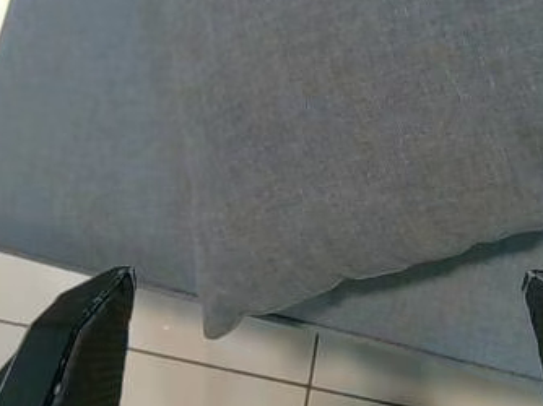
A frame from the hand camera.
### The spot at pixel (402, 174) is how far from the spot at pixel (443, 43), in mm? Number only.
48

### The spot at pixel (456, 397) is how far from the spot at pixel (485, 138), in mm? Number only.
519

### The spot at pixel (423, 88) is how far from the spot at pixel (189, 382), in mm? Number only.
644

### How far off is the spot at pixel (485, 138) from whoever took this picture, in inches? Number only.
8.8

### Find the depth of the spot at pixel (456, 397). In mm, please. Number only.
677

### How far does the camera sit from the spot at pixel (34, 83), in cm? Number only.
48.1

